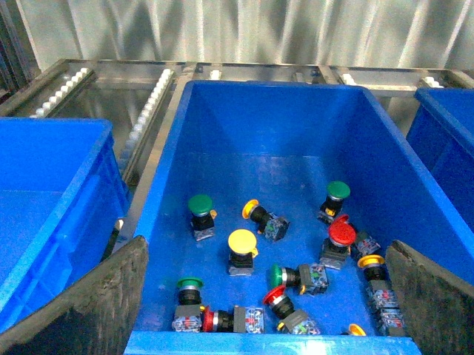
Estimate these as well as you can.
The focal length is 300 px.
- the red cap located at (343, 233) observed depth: 0.431 meters
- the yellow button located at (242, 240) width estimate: 0.040 meters
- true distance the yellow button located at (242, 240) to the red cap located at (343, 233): 0.148 meters
